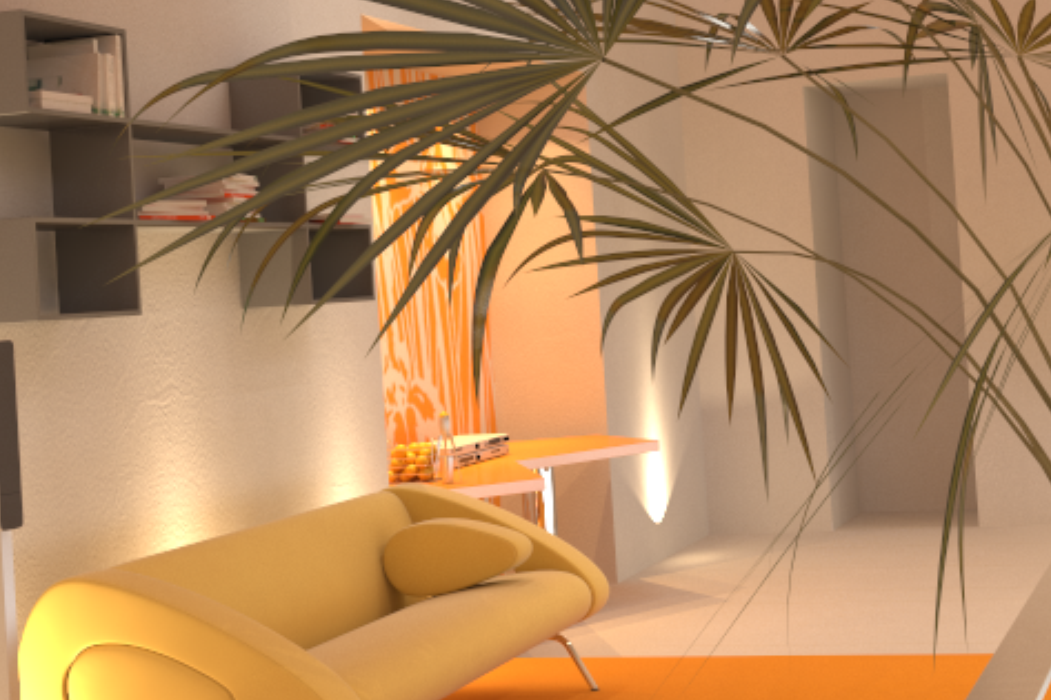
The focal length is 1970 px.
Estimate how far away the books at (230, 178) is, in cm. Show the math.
Edge pixels: (157, 179), (258, 181)
Physical size: about 30.9 cm
Apparent size = sqrt((258 - 157)^2 + (181 - 179)^2) = 101 px
Distance = focal length * physical size / apparent size = 1970 * 30.9 / 101 = 602.7 cm
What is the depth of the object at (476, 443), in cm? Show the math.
Edge pixels: (450, 443), (509, 443)
Physical size: about 26.9 cm
Apparent size = 509 - 450 = 59 px
Distance = focal length * physical size / apparent size = 1970 * 26.9 / 59 = 898.2 cm
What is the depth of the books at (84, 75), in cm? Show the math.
Edge pixels: (32, 75), (123, 75)
Physical size: about 25.2 cm
Apparent size = 123 - 32 = 91 px
Distance = focal length * physical size / apparent size = 1970 * 25.2 / 91 = 545.5 cm
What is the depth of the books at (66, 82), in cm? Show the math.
Edge pixels: (26, 81), (100, 81)
Physical size: about 20.1 cm
Apparent size = 100 - 26 = 74 px
Distance = focal length * physical size / apparent size = 1970 * 20.1 / 74 = 535.1 cm
